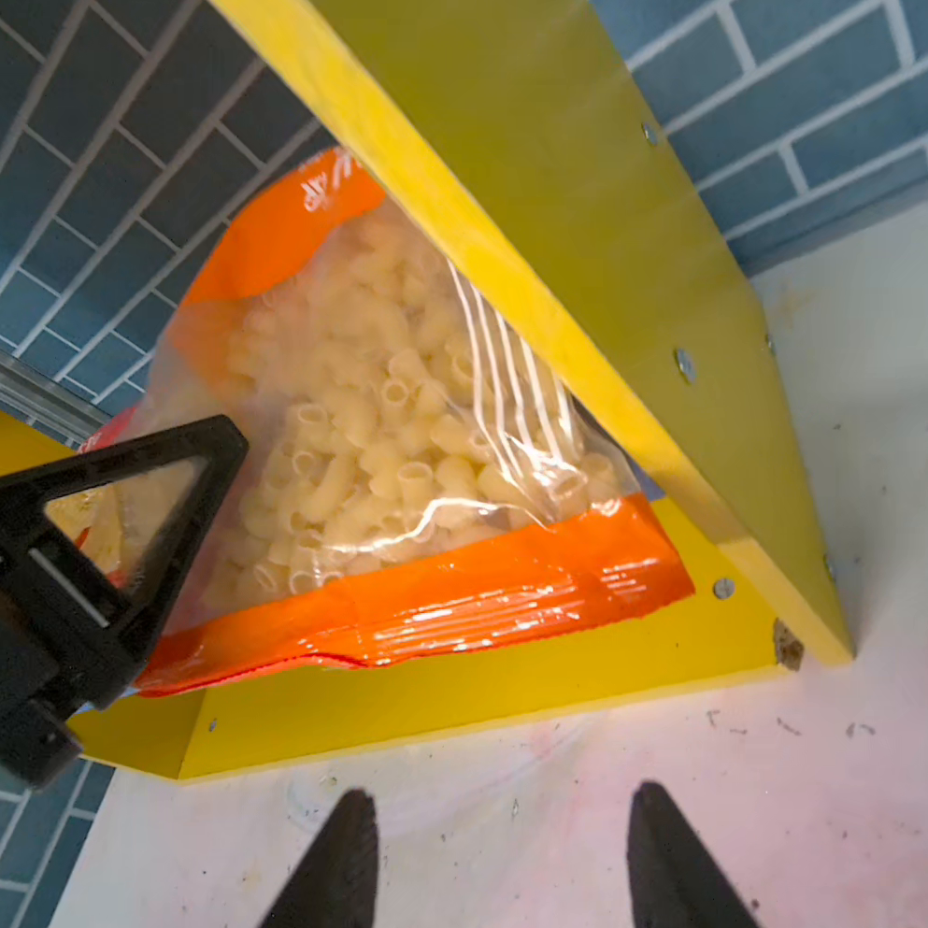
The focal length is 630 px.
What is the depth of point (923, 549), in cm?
24.9
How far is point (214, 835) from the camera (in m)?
0.459
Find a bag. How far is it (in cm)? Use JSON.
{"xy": [435, 517], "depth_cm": 16.7}
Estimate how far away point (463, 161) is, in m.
0.116
